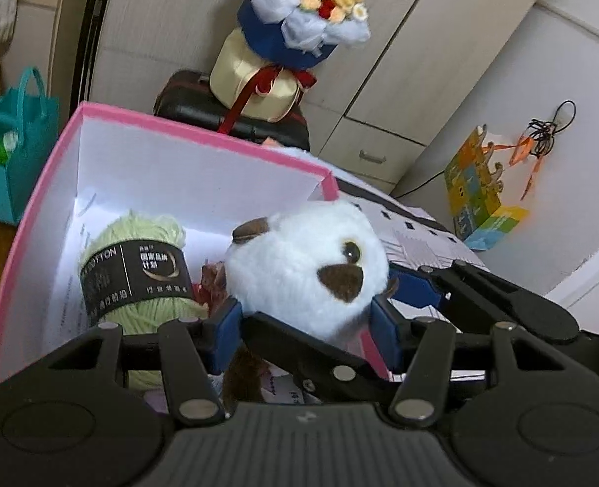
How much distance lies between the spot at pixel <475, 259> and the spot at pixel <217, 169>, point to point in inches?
around 18.9 inches
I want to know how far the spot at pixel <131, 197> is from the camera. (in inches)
around 11.4 inches
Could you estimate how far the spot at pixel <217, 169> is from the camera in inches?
around 11.1 inches
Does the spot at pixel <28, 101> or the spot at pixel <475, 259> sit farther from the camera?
the spot at pixel <28, 101>
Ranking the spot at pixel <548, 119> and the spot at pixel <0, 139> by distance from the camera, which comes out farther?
the spot at pixel <548, 119>
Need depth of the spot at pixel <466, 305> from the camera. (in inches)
around 6.7 inches
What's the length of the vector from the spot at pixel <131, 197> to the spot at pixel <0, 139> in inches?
around 28.0 inches
